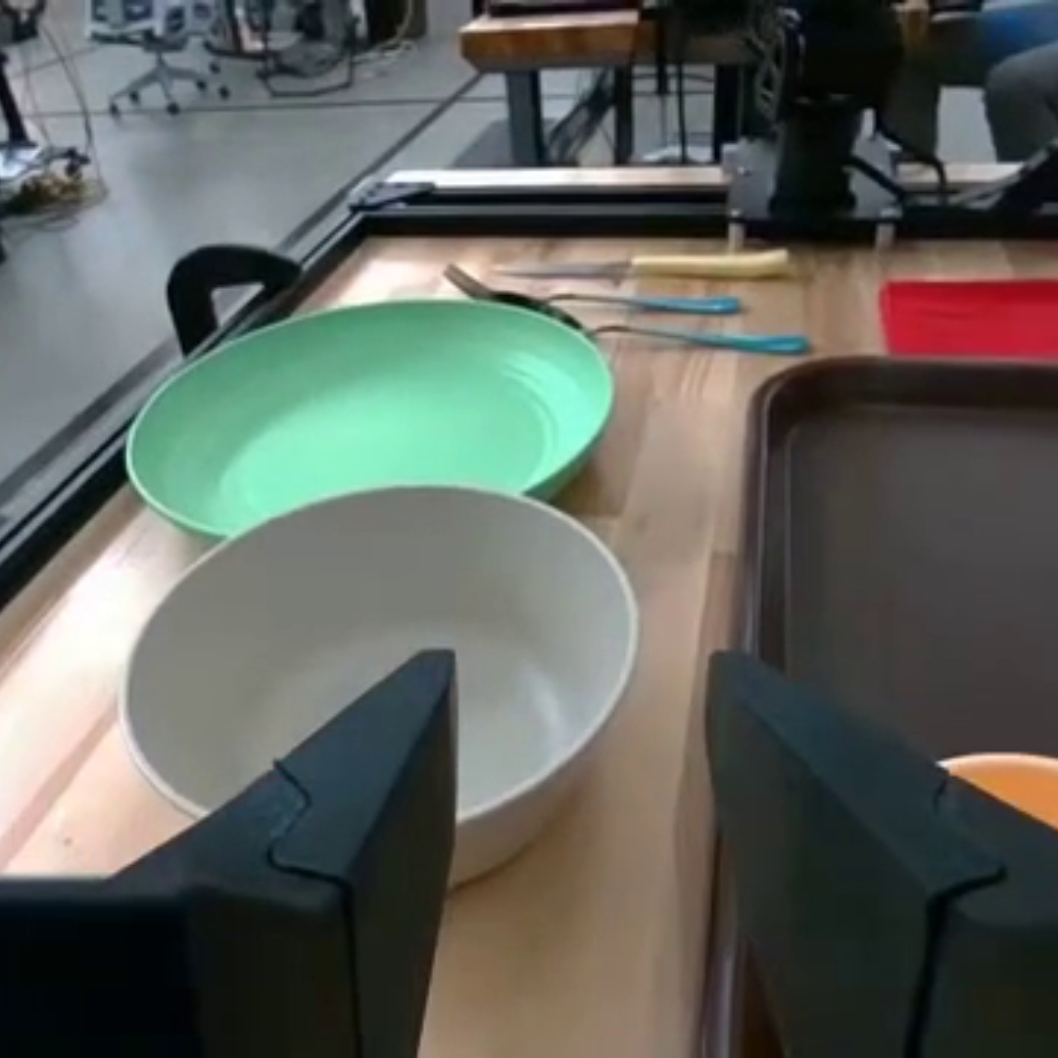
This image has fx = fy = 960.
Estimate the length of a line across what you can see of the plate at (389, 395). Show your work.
Real size ~ 25.2 cm
Edges: (130, 442), (608, 380)
Size in pixels = sqrt((608 - 130)**2 + (442 - 380)**2) = 482 px
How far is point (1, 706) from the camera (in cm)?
39.6
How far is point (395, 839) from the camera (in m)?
0.069
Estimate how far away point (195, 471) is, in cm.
50.6
